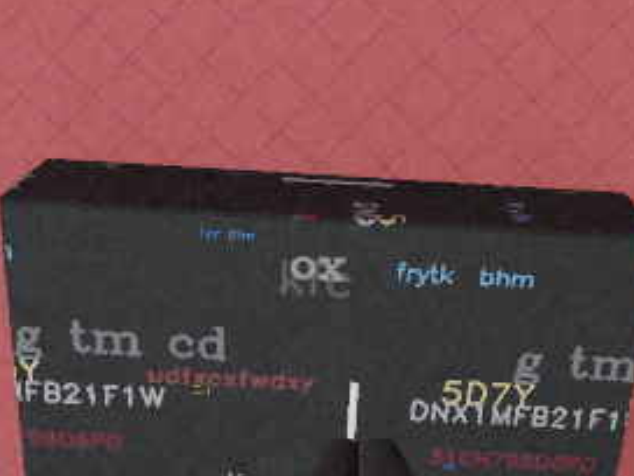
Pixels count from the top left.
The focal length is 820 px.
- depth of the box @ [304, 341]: 0.16m
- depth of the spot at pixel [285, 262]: 0.15m
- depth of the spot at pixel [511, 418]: 0.16m
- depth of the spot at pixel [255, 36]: 0.16m
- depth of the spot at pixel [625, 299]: 0.15m
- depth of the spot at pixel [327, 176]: 0.17m
